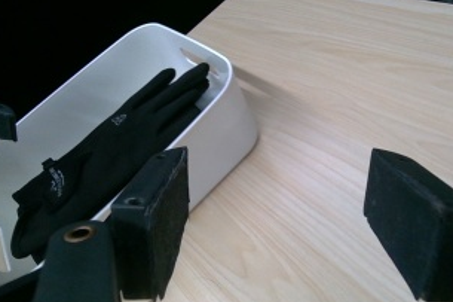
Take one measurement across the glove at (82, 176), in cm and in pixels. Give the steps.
True size ≈ 22.1 cm
Edge pixels: (12, 236), (207, 72)
Size in the image = sqrt((207 - 12)^2 + (236 - 72)^2) = 255 px
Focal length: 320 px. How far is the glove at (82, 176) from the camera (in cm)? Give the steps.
Depth = focal length * true size / size in the image = 320 * 22.1 / 255 = 27.7 cm
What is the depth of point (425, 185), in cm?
7.6
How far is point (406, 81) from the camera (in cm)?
32.3
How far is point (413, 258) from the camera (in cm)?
7.6
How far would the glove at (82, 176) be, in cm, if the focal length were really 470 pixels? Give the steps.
Depth = focal length * true size / size in the image = 470 * 22.1 / 255 = 40.7 cm
